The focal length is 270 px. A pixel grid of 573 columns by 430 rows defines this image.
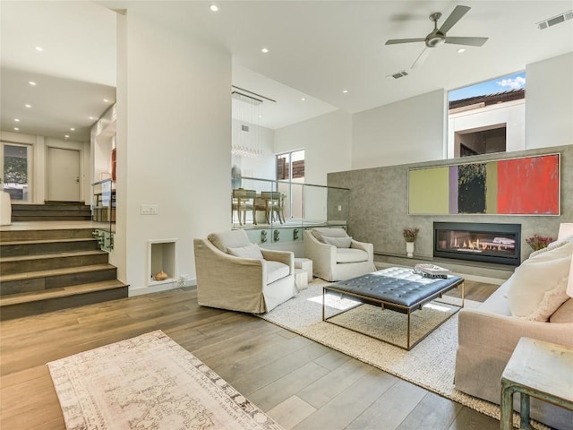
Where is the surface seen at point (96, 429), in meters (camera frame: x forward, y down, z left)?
(1.43, 1.13, 1.00)

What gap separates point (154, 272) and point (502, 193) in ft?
19.6

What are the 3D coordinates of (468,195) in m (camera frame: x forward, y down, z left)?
(5.14, -0.36, -3.44)

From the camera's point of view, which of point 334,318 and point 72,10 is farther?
point 72,10

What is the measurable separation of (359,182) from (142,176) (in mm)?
4962

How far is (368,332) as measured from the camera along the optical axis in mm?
2619

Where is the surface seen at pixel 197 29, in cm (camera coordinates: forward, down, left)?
(400, -273, 131)

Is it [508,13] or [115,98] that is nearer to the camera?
[508,13]

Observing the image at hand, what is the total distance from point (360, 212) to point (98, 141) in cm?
802

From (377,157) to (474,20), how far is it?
341cm

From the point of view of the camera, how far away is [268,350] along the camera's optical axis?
2.28 metres

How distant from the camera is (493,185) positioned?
486 cm

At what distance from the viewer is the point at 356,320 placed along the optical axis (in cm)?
292

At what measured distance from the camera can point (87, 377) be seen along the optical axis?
1878 millimetres

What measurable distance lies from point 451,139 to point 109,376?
674 centimetres

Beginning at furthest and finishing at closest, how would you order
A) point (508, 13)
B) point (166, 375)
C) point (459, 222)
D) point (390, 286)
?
point (459, 222)
point (508, 13)
point (390, 286)
point (166, 375)

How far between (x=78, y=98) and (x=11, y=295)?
17.7 ft

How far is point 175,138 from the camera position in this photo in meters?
4.07

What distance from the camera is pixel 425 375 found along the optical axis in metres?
1.92

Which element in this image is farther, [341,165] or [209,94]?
[341,165]

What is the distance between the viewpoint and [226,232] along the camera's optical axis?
3.55 metres

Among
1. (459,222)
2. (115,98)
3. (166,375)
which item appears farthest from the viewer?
(115,98)

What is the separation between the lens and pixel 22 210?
739cm
